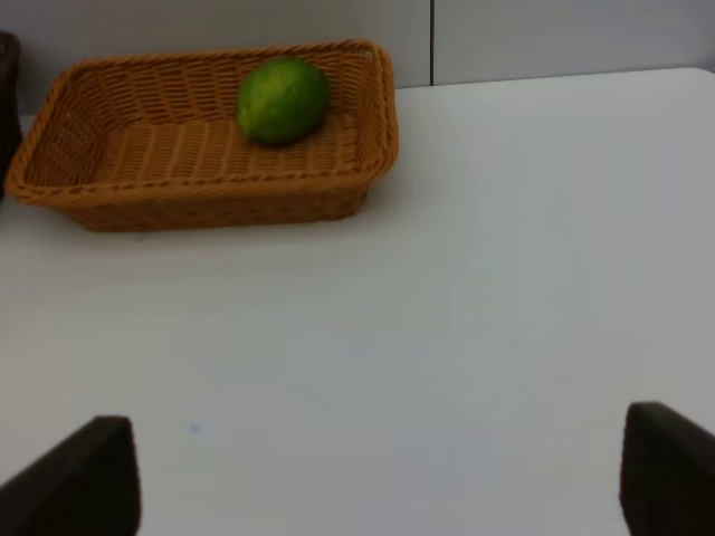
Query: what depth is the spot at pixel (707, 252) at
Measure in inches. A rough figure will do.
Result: about 20in
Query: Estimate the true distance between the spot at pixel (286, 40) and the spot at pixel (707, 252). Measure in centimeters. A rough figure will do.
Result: about 42cm
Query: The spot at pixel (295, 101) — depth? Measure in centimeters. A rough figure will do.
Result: about 58cm
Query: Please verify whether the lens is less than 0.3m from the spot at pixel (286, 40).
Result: nope
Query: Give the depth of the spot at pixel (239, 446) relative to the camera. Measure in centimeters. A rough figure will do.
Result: about 41cm
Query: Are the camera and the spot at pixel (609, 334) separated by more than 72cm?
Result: nope
